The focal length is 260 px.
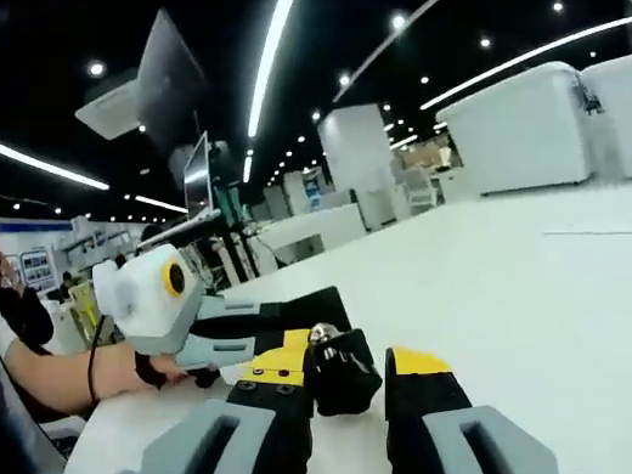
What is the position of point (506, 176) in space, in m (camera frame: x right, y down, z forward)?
(0.489, -0.154, 0.520)

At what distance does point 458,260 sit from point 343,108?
4.95 metres

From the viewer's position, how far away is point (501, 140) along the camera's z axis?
481 millimetres

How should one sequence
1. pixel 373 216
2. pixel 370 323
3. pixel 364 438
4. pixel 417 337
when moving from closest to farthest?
pixel 364 438 → pixel 417 337 → pixel 370 323 → pixel 373 216

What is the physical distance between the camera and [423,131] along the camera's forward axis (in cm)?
448.7

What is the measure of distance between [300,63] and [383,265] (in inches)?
142.18

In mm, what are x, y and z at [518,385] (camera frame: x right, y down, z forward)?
(105, 85, 89)

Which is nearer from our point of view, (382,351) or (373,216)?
(382,351)

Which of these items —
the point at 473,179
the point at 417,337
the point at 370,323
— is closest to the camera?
the point at 417,337

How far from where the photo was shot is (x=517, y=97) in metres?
0.38

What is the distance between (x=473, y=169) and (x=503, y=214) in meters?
0.29

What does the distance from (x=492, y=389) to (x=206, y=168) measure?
77.2cm

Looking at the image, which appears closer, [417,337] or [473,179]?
[417,337]

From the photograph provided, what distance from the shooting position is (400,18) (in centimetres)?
220.4

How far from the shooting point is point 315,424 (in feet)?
0.42

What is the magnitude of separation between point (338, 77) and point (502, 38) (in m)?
2.98

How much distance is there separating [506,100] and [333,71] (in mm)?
3695

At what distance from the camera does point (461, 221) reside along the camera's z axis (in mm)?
462

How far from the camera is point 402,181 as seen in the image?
320.2 centimetres

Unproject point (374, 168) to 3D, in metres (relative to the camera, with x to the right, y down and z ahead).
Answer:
(1.070, -1.266, 4.523)

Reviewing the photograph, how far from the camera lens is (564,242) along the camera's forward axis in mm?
191

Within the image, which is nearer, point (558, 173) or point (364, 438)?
point (364, 438)

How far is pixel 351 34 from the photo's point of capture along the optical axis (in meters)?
2.56
